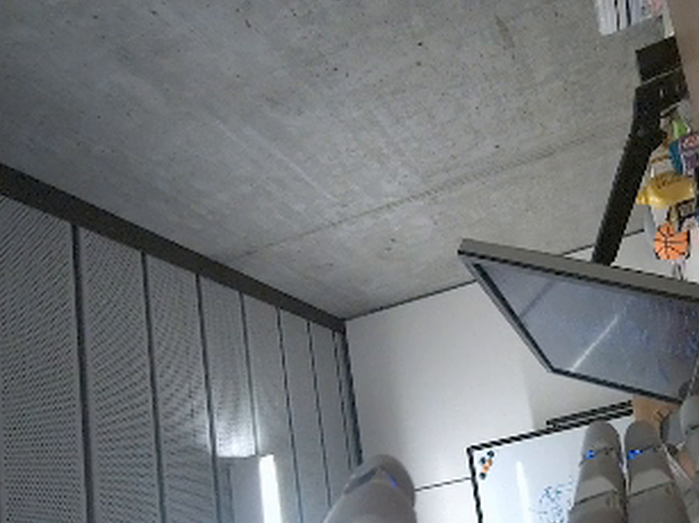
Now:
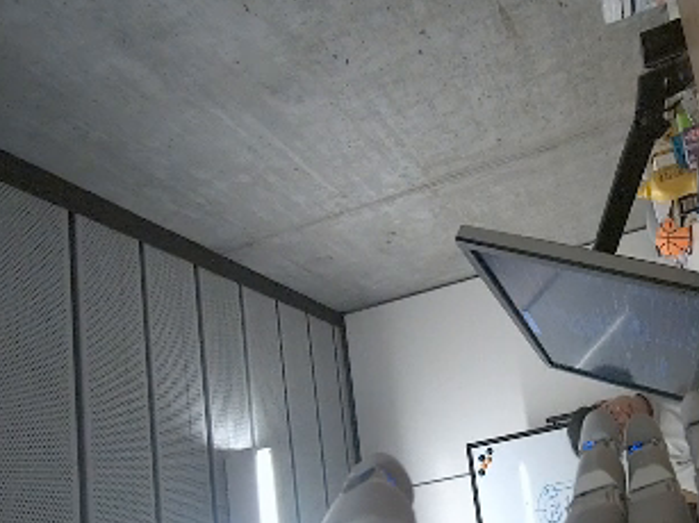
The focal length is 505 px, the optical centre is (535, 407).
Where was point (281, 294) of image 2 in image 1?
[282, 301]
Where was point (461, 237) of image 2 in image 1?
[462, 251]
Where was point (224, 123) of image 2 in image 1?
[225, 136]
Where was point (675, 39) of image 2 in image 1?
[669, 56]
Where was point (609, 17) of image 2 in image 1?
[605, 28]
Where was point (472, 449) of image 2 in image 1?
[474, 451]
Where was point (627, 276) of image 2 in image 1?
[624, 287]
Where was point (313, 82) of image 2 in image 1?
[313, 95]
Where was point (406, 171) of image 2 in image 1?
[405, 179]
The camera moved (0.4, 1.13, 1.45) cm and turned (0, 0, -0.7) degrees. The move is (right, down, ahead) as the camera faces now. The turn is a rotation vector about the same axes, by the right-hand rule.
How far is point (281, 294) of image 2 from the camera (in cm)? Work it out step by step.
Same point in image 1: (282, 301)
Lens distortion: small, but non-square pixels can throw off triangulation
Depth by eye: about 220.2 cm
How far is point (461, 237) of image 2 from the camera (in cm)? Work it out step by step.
Same point in image 1: (462, 251)
Lens distortion: small, but non-square pixels can throw off triangulation
Depth by eye: about 69.8 cm
